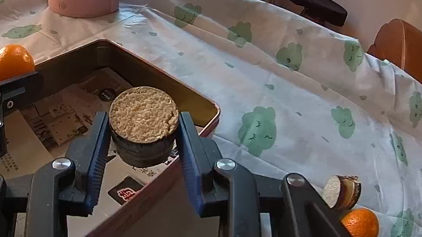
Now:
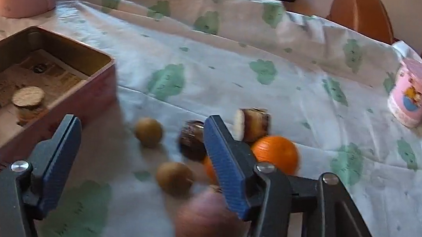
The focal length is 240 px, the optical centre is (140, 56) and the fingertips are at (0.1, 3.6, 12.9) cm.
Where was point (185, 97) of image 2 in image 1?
[277, 151]
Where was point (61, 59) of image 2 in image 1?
[133, 84]
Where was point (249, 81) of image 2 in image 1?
[333, 134]
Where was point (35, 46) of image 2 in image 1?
[101, 64]
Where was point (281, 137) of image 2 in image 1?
[369, 211]
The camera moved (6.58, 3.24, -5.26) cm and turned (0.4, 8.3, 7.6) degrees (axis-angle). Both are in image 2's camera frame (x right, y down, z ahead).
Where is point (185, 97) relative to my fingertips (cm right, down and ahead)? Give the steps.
Same point in image 1: (277, 151)
Lens distortion: too large to triangulate
Depth ≈ 26.1 cm
Right of the camera = (x - centre x) × depth / focal length = (185 - 140) × 26.1 / 240 = 4.9 cm
Down from the camera = (y - centre y) × depth / focal length = (97 - 56) × 26.1 / 240 = 4.5 cm
Offset = (right, down, depth) - fingertips = (4.9, 4.5, 26.1) - (0.1, 3.6, 12.9) = (4.8, 0.9, 13.2) cm
Between the fingers? no
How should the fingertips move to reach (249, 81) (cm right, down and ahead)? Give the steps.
Same point in image 1: (333, 134)
Lens distortion: too large to triangulate
Depth ≈ 28.9 cm
Right of the camera ≈ 14.2 cm
Down from the camera ≈ 3.3 cm
Offset = (right, down, depth) - fingertips = (14.2, 3.3, 28.9) - (0.1, 3.6, 12.9) = (14.1, -0.3, 16.0) cm
Between the fingers? no
